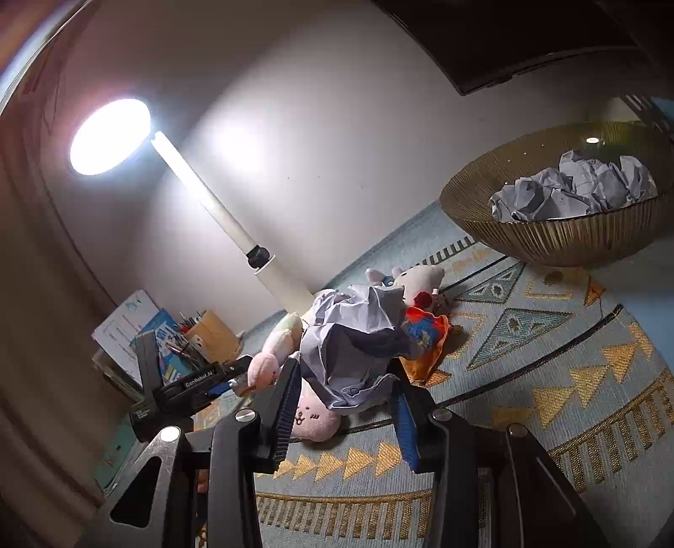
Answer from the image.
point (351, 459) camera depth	17 cm.
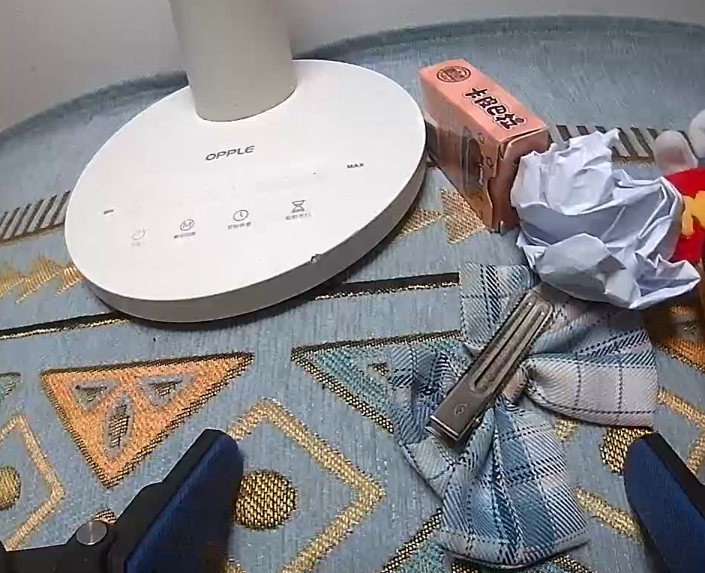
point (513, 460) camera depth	10 cm.
